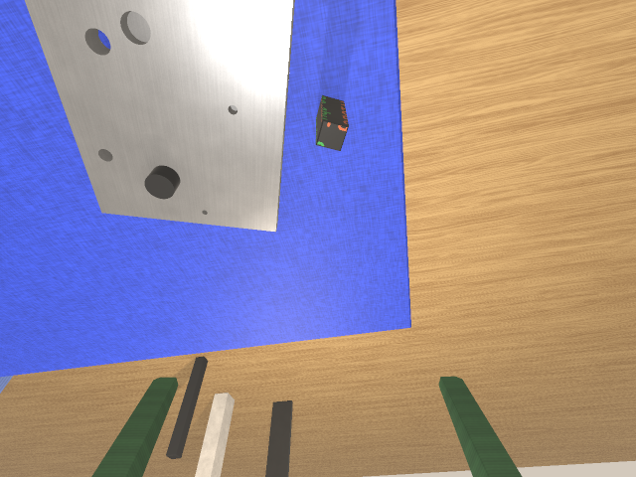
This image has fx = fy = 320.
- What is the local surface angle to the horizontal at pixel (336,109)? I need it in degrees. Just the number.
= 90
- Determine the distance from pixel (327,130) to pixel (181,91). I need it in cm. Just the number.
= 10.7
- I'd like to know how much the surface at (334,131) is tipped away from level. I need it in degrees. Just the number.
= 0
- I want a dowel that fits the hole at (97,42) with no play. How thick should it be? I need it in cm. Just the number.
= 1.5
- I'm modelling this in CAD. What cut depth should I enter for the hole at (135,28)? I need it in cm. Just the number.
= 0.9
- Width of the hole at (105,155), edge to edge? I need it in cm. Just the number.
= 1.1
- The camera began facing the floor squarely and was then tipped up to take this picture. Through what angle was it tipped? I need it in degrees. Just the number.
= 41
